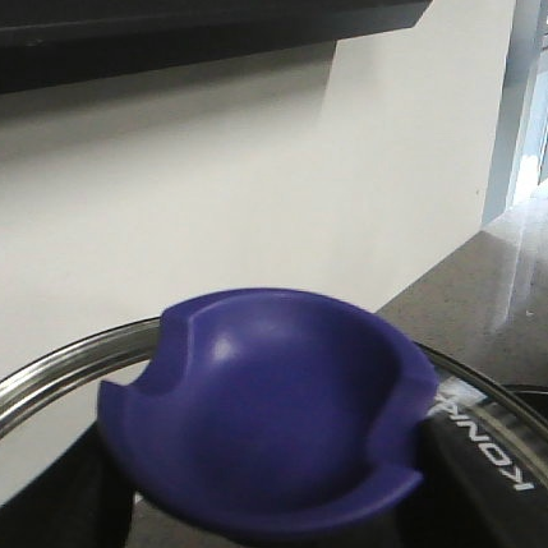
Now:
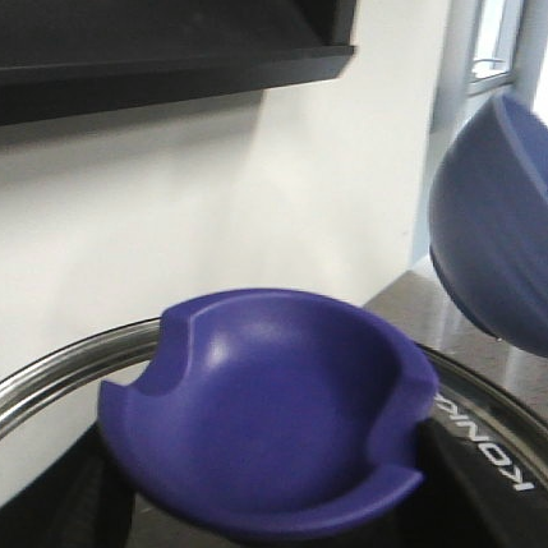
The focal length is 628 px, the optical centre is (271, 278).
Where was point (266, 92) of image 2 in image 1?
[338, 44]
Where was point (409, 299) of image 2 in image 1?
[480, 260]
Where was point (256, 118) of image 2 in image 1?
[328, 72]
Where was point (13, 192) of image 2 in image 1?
[94, 151]
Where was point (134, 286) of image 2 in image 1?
[209, 246]
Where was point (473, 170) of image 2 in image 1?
moved
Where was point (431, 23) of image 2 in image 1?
out of view
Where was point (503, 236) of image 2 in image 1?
moved
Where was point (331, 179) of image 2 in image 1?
[402, 136]
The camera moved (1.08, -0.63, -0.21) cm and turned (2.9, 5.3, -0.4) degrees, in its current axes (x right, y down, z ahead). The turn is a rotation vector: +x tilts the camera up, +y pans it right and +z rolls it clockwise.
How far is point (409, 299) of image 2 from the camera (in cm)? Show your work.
Match in image 1: (480, 260)
Lens distortion: small
Without the rotation = (480, 260) rotated by (-2.9, -5.3, 0.4) degrees = (417, 293)
Parallax in x = 417 - 409 = 8 px, too small to triangulate
Depth by eye: about 79.7 cm
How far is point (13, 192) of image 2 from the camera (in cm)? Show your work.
Match in image 1: (94, 151)
Lens distortion: small
Without the rotation = (94, 151) rotated by (-2.9, -5.3, 0.4) degrees = (32, 179)
Parallax in x = 32 - 13 = 19 px
Pixels from centre = 32 - 271 = -239 px
Depth = (focal length * move right - pixels from centre * move ahead) / parallax = (628 * 1.08 - (-239) * (-0.21)) / 19 = (678.24 - 50.19) / 19 = 628.05 / 19 = 33.1 cm
